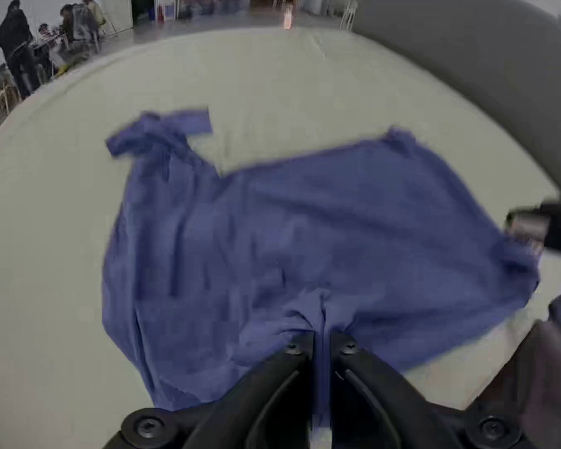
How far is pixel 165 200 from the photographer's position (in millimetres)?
263

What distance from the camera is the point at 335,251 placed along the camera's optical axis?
0.183 metres

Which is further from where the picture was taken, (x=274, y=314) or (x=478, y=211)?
(x=478, y=211)

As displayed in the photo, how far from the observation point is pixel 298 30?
89.7cm

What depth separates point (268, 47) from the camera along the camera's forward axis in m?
0.656

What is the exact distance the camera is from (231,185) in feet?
0.922

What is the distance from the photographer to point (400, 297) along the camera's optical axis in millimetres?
208

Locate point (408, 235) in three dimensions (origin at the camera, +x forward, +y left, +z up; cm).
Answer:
(25.6, -15.4, -1.3)

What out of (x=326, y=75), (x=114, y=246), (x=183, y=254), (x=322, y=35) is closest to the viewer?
(x=183, y=254)

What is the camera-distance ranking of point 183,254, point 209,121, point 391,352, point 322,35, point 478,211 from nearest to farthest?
1. point 391,352
2. point 183,254
3. point 478,211
4. point 209,121
5. point 322,35

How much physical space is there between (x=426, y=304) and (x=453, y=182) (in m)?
0.230

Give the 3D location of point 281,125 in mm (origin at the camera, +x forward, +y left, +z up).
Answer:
(372, 2, 164)

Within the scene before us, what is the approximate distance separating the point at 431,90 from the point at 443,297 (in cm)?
74.6

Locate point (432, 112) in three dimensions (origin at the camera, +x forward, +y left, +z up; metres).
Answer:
(0.493, -0.394, 0.307)

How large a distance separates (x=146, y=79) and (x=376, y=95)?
588 millimetres

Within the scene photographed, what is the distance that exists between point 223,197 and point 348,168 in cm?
17.9

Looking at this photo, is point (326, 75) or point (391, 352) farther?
point (326, 75)

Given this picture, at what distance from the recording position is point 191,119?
1.222 feet

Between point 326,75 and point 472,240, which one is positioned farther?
point 326,75

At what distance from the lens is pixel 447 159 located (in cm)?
37.1

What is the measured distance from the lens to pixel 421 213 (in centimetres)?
28.0

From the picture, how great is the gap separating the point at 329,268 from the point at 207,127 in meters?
0.312

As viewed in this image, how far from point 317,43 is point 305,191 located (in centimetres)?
83.2
